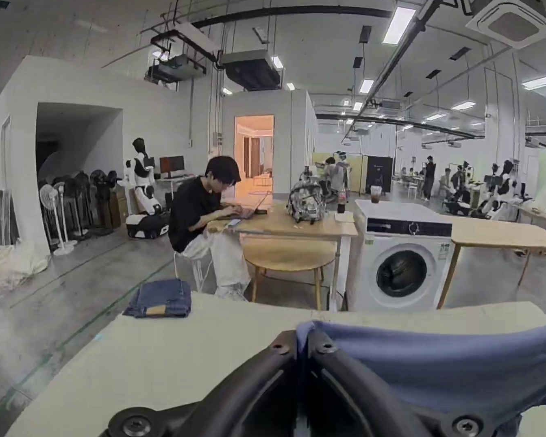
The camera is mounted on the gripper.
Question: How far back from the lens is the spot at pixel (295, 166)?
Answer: Approximately 608.2 cm.

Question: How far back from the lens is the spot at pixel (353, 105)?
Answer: Estimated at 731.3 cm.

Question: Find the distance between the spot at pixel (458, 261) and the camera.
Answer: I'd estimate 255.9 cm.

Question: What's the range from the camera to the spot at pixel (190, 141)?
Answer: 571.7 cm, roughly.

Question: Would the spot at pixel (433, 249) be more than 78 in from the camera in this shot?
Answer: No.

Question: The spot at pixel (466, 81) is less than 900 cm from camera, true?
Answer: Yes.

